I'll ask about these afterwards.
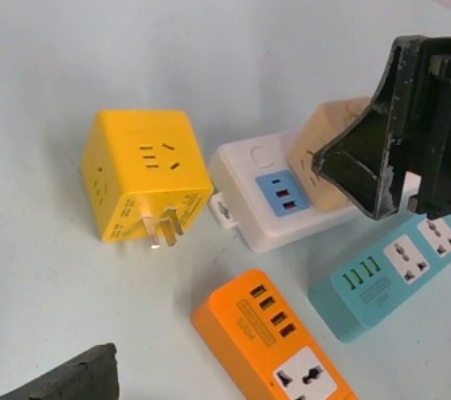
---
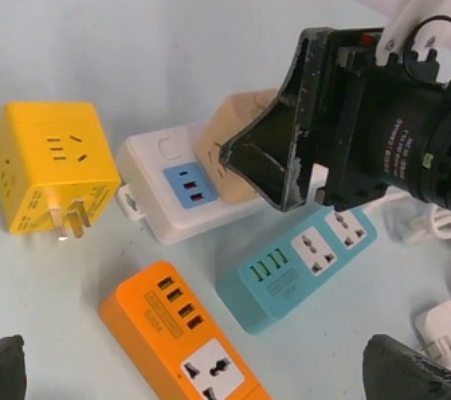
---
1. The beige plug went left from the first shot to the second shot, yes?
Yes
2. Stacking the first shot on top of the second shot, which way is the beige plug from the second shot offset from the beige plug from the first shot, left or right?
Left
